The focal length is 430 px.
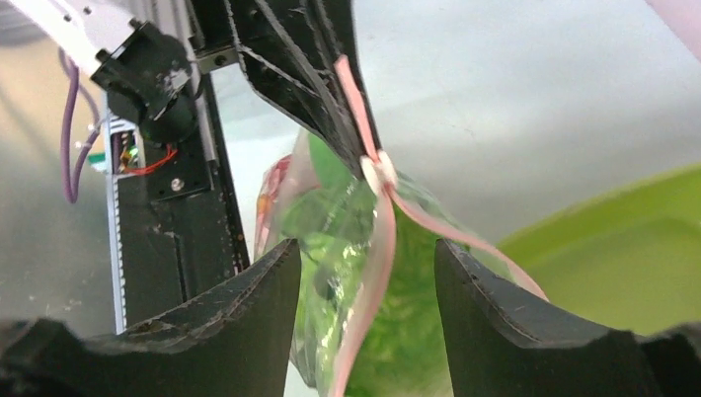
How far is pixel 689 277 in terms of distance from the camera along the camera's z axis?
46.1 centimetres

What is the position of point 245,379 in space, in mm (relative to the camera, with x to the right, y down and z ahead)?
(-20, 35, 82)

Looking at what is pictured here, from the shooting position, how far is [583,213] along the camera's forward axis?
1.379 feet

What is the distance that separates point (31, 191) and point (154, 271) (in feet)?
0.63

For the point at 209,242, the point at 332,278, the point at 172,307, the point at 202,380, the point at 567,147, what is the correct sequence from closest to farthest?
the point at 202,380 → the point at 332,278 → the point at 172,307 → the point at 209,242 → the point at 567,147

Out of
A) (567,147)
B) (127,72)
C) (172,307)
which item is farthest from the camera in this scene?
(567,147)

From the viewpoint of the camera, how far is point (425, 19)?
0.65 m

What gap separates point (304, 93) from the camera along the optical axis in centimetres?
19.0

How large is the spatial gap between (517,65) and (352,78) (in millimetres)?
524

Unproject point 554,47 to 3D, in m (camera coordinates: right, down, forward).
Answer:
(0.308, -0.227, 0.623)

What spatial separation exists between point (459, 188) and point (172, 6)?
515 mm

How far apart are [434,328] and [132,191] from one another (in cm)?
44.1

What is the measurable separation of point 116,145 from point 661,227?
0.68m

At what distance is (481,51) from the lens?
61.9 cm

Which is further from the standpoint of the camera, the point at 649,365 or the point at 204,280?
the point at 204,280

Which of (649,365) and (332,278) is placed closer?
(649,365)

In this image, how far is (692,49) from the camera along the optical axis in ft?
2.06

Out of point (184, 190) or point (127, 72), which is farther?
point (184, 190)

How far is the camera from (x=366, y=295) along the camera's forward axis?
0.531ft

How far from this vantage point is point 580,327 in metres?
0.07

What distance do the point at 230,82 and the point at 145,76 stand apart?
17.3cm

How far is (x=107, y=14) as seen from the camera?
0.40 meters

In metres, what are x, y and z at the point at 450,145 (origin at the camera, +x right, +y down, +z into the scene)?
(0.130, -0.068, 0.544)
